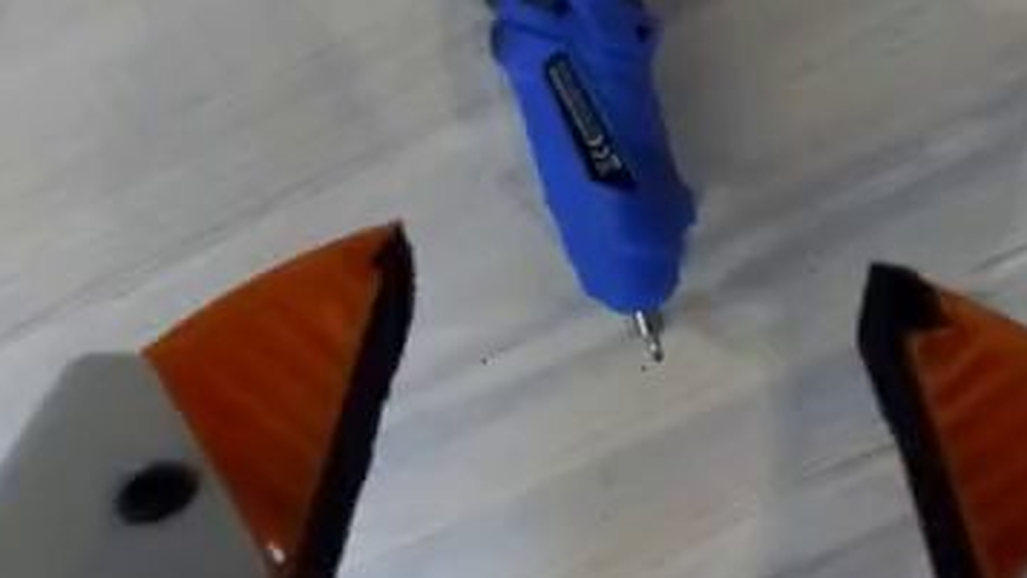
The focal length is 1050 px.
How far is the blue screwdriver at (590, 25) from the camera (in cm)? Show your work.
Physical size ~ 5.1 cm
Endpoints: (495, 57), (643, 8)
Apparent size = sqrt((643 - 495)**2 + (57 - 8)**2) = 156 px
Depth = focal length * physical size / apparent size = 1050 * 5.1 / 156 = 34.3 cm
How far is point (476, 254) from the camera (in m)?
0.401
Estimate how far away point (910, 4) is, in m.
0.379
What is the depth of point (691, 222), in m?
0.370
